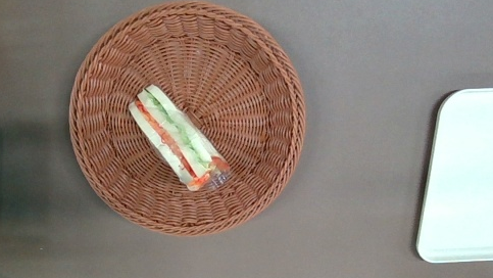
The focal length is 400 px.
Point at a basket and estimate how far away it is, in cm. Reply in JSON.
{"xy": [213, 59], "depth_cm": 50.3}
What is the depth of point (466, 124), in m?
0.546
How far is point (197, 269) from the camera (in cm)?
62.6
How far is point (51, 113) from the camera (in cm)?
53.9
